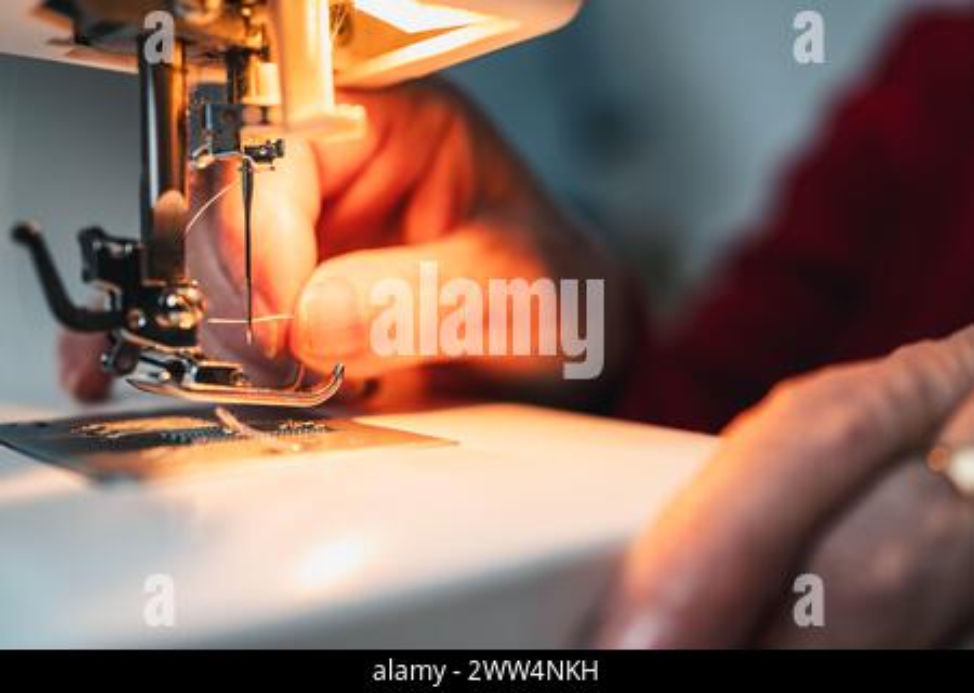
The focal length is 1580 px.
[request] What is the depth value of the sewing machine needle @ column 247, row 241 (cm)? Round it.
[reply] 24 centimetres
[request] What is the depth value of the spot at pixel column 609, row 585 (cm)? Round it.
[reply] 20 centimetres
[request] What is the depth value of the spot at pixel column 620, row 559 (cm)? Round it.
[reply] 20 centimetres
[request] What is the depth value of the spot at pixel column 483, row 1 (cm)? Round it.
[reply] 22 centimetres
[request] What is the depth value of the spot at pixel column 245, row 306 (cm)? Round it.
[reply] 24 centimetres
